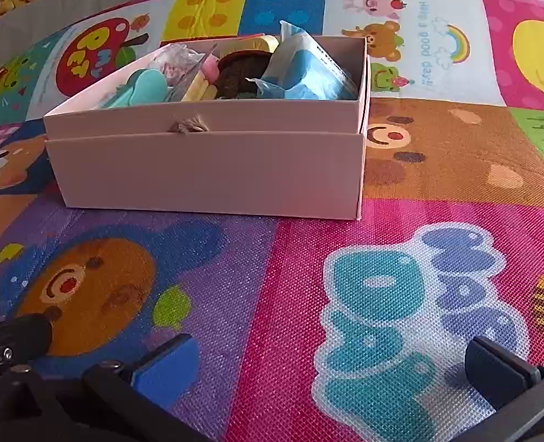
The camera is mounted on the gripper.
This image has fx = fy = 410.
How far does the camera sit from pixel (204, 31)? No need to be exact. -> 46 cm.
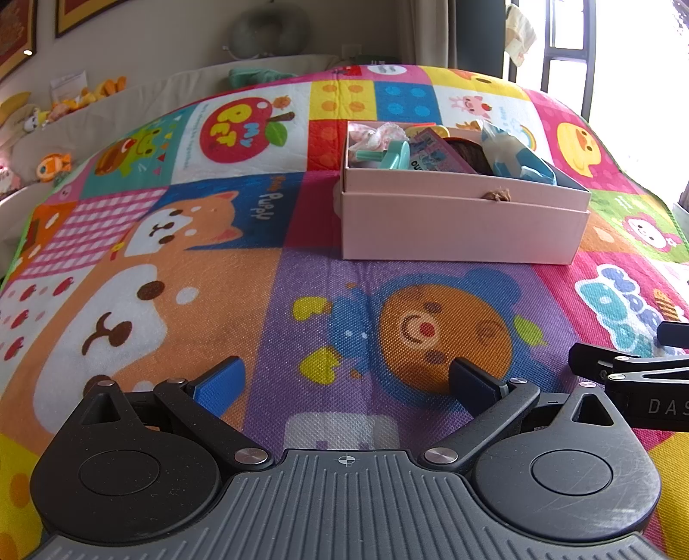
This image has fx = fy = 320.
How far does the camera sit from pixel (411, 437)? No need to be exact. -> 13 cm.
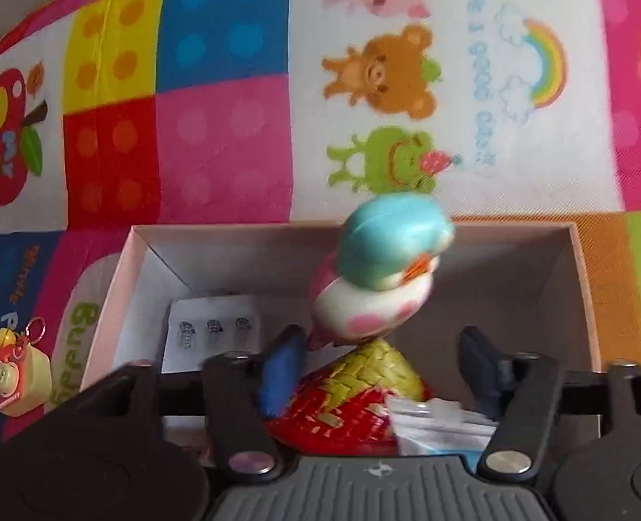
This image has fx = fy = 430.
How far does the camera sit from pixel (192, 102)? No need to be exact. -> 27 cm.
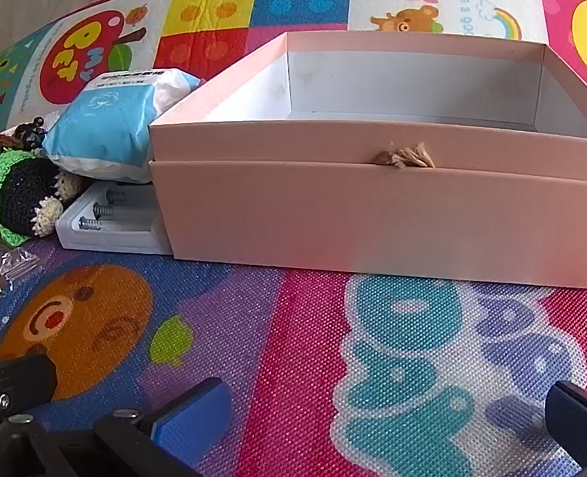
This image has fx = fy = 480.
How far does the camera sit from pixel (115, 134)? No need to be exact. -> 24 cm.
